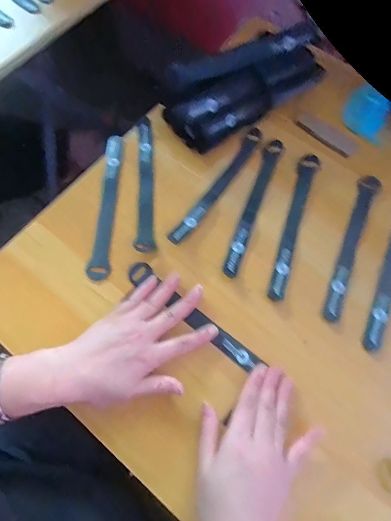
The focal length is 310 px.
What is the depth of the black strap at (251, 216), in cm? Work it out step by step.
Opposite edges: (277, 139), (226, 275)
Actual size ≈ 17.8 cm
Apparent size = √((277 - 226)² + (275 - 139)²) = 145 px
Depth = focal length × actual size / apparent size = 310 × 17.8 / 145 = 38.1 cm
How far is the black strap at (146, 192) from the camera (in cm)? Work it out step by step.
Opposite edges: (144, 116), (144, 252)
Actual size ≈ 16.9 cm
Apparent size = 252 - 116 = 136 px
Depth = focal length × actual size / apparent size = 310 × 16.9 / 136 = 38.5 cm
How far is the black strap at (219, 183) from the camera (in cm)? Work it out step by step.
Opposite edges: (260, 130), (172, 243)
Actual size ≈ 17.7 cm
Apparent size = √((260 - 172)² + (243 - 130)²) = 143 px
Depth = focal length × actual size / apparent size = 310 × 17.7 / 143 = 38.4 cm
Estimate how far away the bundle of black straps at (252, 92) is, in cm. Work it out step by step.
Opposite edges: (166, 123), (317, 31)
Actual size ≈ 22.9 cm
Apparent size = √((317 - 166)² + (123 - 31)²) = 177 px
Depth = focal length × actual size / apparent size = 310 × 22.9 / 177 = 40.1 cm
